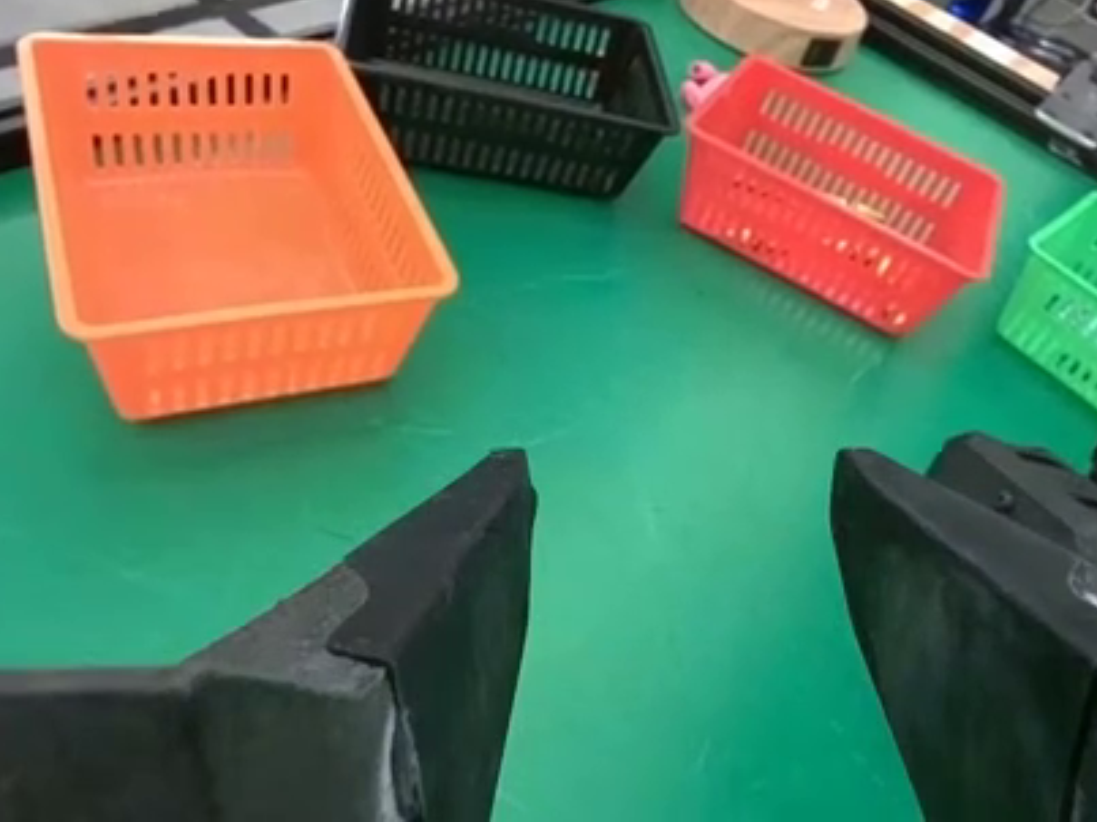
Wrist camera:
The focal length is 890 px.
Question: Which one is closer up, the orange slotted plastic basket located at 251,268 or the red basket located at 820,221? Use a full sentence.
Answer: Weighing the orange slotted plastic basket located at 251,268 against the red basket located at 820,221 for camera distance, the nearer is the orange slotted plastic basket.

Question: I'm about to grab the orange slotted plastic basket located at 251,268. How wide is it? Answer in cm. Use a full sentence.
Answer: Edge to edge, the orange slotted plastic basket located at 251,268 spans 12 cm.

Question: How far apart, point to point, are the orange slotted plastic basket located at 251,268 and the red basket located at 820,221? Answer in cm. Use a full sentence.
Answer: From the orange slotted plastic basket located at 251,268 to the red basket located at 820,221 it is 25 cm.

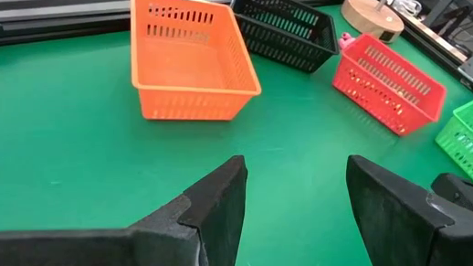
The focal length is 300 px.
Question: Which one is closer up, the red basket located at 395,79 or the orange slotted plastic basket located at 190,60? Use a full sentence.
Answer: Weighing the red basket located at 395,79 against the orange slotted plastic basket located at 190,60 for camera distance, the nearer is the orange slotted plastic basket.

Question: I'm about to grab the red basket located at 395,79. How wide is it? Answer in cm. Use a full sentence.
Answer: Edge to edge, the red basket located at 395,79 spans 15 cm.

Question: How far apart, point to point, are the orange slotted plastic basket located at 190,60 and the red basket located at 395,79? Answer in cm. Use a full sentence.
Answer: From the orange slotted plastic basket located at 190,60 to the red basket located at 395,79 it is 32 cm.

